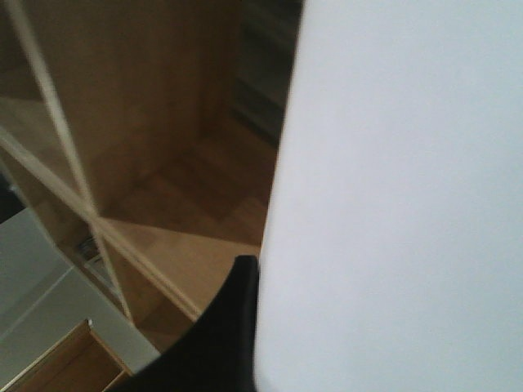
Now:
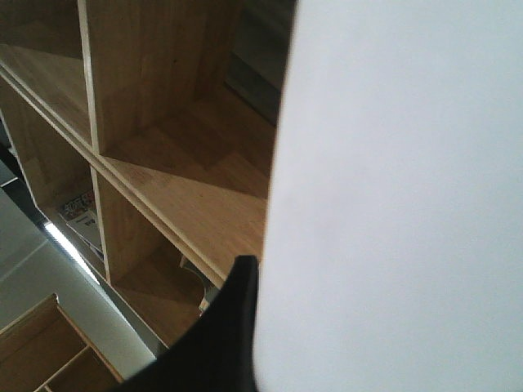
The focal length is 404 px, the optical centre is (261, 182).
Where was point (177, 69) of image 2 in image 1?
[176, 112]
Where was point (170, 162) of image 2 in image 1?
[177, 216]
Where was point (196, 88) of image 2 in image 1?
[201, 126]
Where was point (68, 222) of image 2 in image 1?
[86, 262]
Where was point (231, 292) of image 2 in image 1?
on the gripper
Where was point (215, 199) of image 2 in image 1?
[230, 258]
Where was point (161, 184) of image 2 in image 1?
[168, 246]
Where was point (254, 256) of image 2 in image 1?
on the gripper
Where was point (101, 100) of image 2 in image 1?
[88, 164]
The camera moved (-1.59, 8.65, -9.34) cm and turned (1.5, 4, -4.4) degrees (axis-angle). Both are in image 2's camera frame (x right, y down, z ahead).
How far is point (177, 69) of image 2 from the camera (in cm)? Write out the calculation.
Match in image 1: (176, 112)
Lens distortion: small
With the camera's turn undone = (176, 112) rotated by (-1.5, -4, 4.4) degrees = (152, 114)
Parallax in y = 114 - 69 = 45 px
Pixels from centre = 114 - 182 = -68 px
Depth = (focal length * move down - pixels from centre * move ahead) / parallax = (404 * 8.65 - (-68) * (-9.34)) / 45 = (3494.6 - 635.12) / 45 = 2859.48 / 45 = 63.5 cm
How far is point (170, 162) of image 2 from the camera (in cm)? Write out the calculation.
Match in image 1: (177, 216)
Lens distortion: small
With the camera's turn undone = (177, 216) rotated by (-1.5, -4, 4.4) degrees = (144, 220)
Parallax in y = 220 - 162 = 58 px
Pixels from centre = 220 - 182 = 38 px
Depth = (focal length * move down - pixels from centre * move ahead) / parallax = (404 * 8.65 - 38 * (-9.34)) / 58 = (3494.6 - (-354.92)) / 58 = 3849.52 / 58 = 66.4 cm
